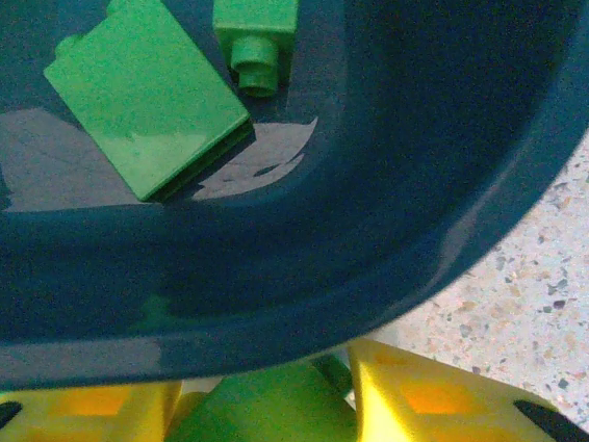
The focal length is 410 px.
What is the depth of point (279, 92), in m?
0.102
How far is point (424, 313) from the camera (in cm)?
10.5
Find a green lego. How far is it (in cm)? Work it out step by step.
Position in the image: (134, 78)
Edge pixels: (93, 28), (203, 167)
Span in the image = √((203 − 93)² + (167 − 28)²) = 177 px
True span ≈ 3.9 cm
Depth = focal length × true span ÷ span in the image = 410 × 3.9 ÷ 177 = 9.0 cm
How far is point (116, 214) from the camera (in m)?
0.105
